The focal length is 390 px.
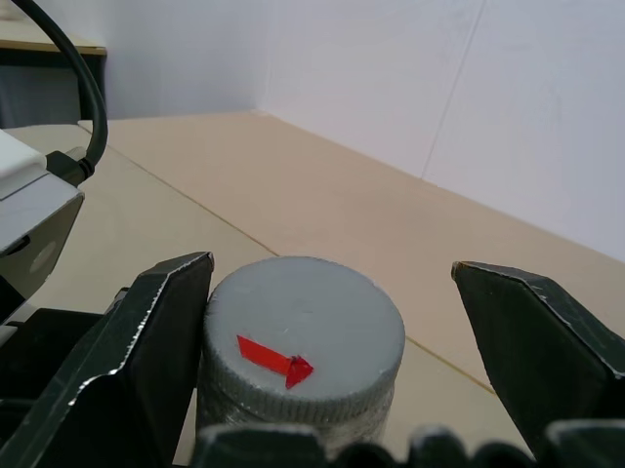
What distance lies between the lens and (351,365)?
78 millimetres

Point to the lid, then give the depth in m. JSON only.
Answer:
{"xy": [302, 341], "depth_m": 0.081}

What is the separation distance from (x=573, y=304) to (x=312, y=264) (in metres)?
0.053

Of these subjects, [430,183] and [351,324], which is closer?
[351,324]

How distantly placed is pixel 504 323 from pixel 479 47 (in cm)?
64.8

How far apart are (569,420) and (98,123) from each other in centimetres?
17.3

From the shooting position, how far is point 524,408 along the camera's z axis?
0.234 feet

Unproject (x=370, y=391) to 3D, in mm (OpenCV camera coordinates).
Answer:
(12, 31, 75)

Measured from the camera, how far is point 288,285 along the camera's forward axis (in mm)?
87

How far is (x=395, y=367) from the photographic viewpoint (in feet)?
0.266

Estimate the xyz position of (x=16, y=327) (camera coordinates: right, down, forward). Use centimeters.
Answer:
(-9.0, 2.9, 11.8)

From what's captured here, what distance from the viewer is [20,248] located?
0.092m

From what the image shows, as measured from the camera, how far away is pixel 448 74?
631mm

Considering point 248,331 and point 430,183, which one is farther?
point 430,183

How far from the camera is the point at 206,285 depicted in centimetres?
8.8

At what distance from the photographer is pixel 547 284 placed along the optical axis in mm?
72

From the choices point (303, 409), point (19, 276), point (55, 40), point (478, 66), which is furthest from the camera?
point (478, 66)
